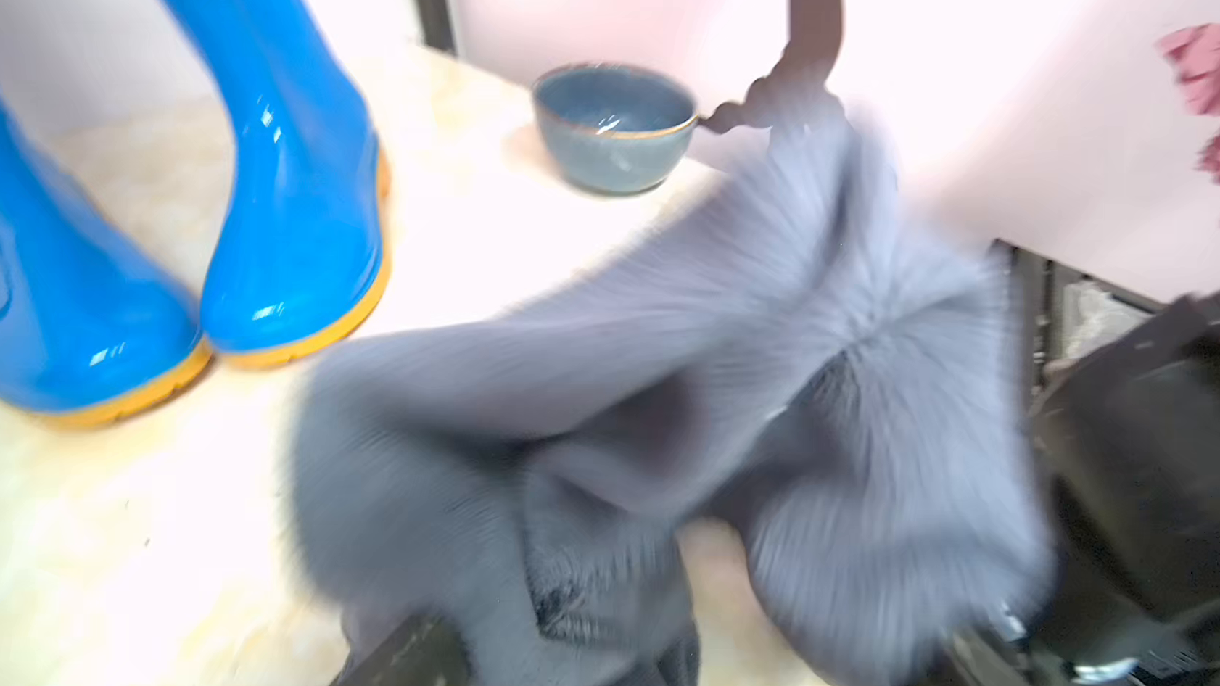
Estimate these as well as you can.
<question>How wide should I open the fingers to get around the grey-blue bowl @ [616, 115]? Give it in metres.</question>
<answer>~0.123 metres</answer>
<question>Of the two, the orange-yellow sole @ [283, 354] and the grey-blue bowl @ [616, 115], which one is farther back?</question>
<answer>The grey-blue bowl</answer>
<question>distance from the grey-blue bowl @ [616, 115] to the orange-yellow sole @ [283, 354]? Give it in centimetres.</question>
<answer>~33.9 centimetres</answer>
